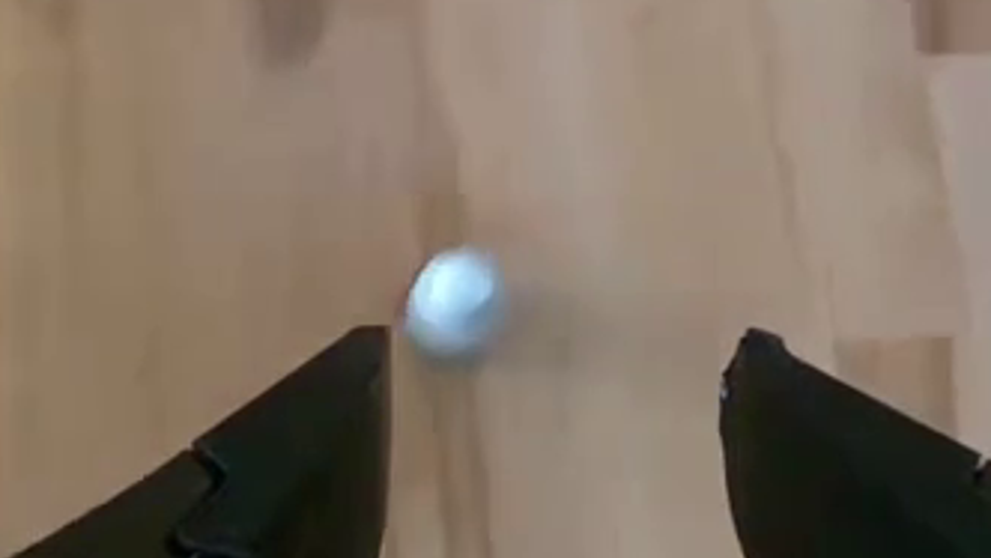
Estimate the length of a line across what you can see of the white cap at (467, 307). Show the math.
True size: about 1.9 cm
Endpoints: (404, 307), (505, 307)
Size in pixels = 505 - 404 = 101 px
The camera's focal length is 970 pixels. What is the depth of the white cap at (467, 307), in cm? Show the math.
Depth = focal length * true size / size in pixels = 970 * 1.9 / 101 = 18.2 cm
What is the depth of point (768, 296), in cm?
24.1
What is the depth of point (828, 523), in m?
0.078
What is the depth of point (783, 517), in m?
0.086
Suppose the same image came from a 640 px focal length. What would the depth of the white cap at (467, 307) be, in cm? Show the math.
Depth = focal length * true size / size in pixels = 640 * 1.9 / 101 = 12.0 cm
